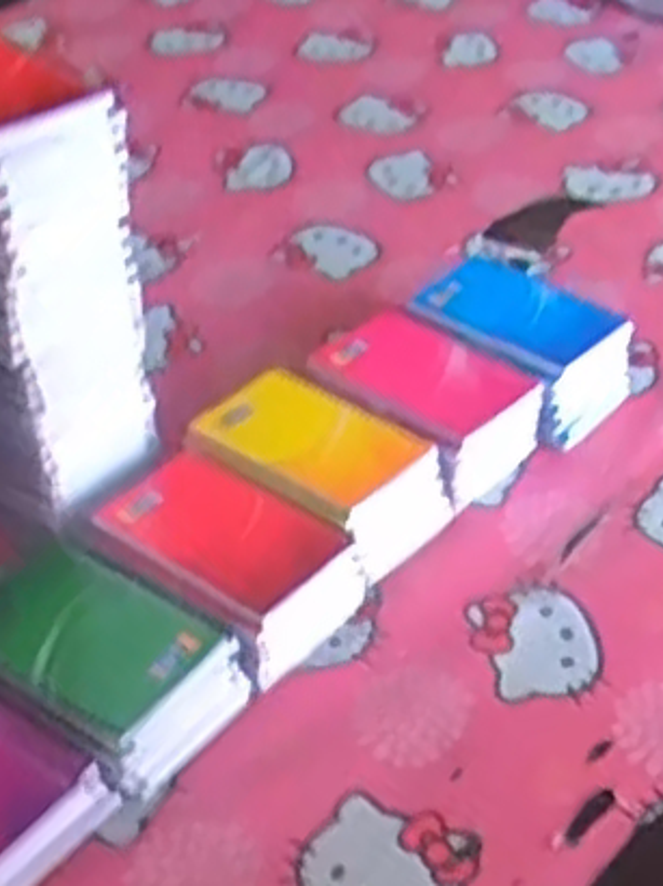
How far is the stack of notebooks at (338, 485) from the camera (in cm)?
85.1
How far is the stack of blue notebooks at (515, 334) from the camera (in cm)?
95.8
